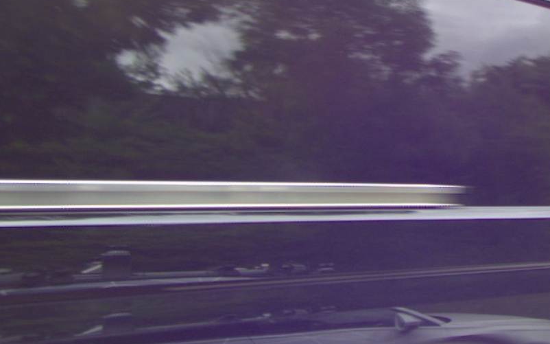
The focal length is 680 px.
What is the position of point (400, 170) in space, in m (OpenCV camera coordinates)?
(0.38, 0.00, 2.01)

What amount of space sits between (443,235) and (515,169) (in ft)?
1.07

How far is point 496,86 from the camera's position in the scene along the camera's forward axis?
1.96 metres

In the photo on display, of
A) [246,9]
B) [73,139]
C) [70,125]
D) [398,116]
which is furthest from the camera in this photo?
[398,116]

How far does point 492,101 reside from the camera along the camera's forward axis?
2.14 metres

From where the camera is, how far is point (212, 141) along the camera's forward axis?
1807mm

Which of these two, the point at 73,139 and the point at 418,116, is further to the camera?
the point at 418,116

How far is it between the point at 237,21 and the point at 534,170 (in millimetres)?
1022

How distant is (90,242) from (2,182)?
21 centimetres

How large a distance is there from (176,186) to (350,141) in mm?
458

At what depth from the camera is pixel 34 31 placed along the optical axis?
68.1 inches

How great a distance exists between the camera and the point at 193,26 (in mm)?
1836

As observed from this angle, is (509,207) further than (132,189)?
Yes

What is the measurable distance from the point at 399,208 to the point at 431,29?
1.74 ft

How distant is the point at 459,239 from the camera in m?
1.85

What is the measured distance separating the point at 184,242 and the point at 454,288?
0.85 meters

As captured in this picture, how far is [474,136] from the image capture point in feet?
6.54

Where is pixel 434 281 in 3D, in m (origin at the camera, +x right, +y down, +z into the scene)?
(0.46, 0.31, 1.93)

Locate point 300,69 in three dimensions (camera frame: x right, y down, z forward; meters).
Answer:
(0.07, -0.26, 1.84)

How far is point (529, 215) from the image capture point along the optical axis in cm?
199

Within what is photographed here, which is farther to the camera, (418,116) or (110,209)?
(418,116)

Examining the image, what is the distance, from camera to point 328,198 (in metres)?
1.85

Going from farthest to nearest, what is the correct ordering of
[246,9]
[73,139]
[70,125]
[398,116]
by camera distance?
1. [398,116]
2. [246,9]
3. [73,139]
4. [70,125]
